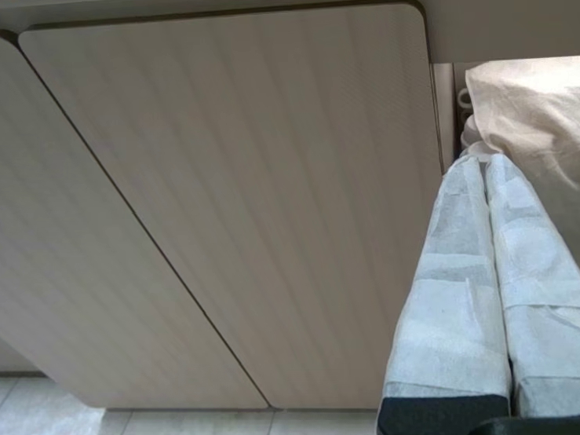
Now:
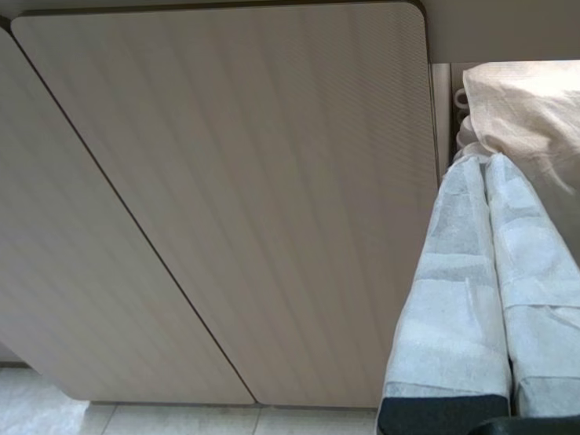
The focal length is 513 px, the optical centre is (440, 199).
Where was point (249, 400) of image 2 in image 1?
[262, 404]
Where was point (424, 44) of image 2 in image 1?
[425, 44]
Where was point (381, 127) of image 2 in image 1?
[384, 129]
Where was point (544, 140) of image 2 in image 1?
[548, 137]
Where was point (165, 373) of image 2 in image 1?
[179, 379]
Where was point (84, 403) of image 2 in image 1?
[100, 410]
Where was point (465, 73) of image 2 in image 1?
[468, 72]
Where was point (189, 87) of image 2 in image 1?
[194, 95]
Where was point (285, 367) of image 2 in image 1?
[297, 370]
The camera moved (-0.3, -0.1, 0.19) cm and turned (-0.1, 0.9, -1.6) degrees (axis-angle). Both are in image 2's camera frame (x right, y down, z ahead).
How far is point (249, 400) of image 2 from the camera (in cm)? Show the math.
In image 1: (262, 404)
Lens distortion: small
Without the rotation = (262, 404) rotated by (0.1, -0.9, 1.6) degrees = (247, 399)
Shift in x = 247 − 249 = -2 px, too small to triangulate
Depth by eye ≈ 105.2 cm
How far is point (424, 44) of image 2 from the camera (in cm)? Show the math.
In image 1: (425, 44)
Lens distortion: small
Without the rotation = (425, 44) rotated by (0.1, -0.9, 1.6) degrees = (421, 42)
Shift in x = 421 − 424 = -3 px, too small to triangulate
Depth by eye ≈ 48.5 cm
